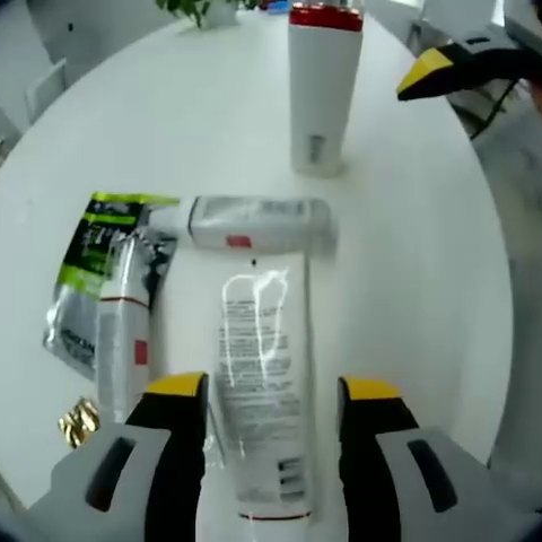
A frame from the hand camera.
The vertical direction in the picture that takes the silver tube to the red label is down.
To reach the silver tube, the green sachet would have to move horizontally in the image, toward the right.
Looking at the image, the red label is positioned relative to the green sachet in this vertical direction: down.
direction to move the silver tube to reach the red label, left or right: left
